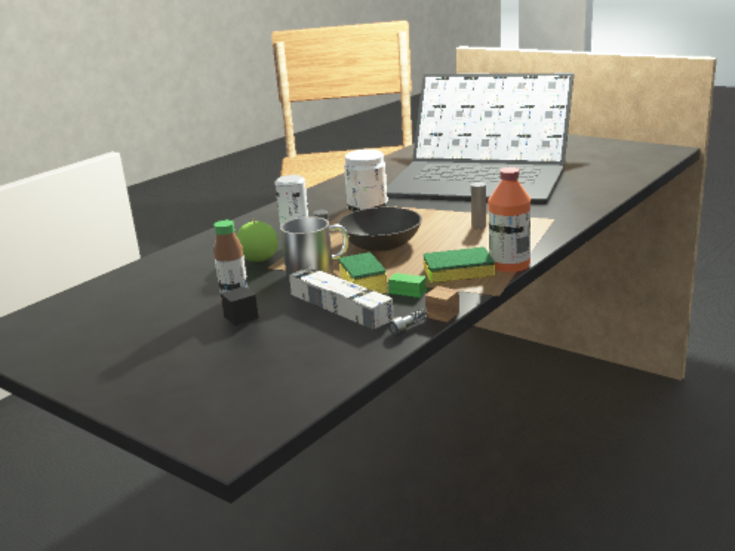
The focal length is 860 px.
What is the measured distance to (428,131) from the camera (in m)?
2.030

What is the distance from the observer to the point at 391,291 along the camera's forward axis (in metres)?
1.376

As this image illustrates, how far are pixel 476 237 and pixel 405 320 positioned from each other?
0.388 m

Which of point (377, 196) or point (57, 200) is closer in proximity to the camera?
point (377, 196)

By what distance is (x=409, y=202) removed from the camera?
5.885ft

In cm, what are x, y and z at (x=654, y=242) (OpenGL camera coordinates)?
(71.8, 8.4, -215.6)

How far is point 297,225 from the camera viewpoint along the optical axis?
1.469 meters

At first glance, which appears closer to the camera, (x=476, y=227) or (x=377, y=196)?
(x=476, y=227)

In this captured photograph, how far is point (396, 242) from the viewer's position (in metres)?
1.512

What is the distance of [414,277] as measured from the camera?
4.492 ft

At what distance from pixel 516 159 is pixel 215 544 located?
1.067m

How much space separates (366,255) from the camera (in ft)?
4.677

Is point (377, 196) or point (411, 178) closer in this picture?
point (377, 196)

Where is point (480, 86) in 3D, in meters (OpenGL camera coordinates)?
(0.263, 0.438, -2.009)

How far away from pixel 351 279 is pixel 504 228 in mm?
262

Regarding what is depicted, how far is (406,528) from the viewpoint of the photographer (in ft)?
5.843

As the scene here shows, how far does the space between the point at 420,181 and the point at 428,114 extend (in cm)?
23.6
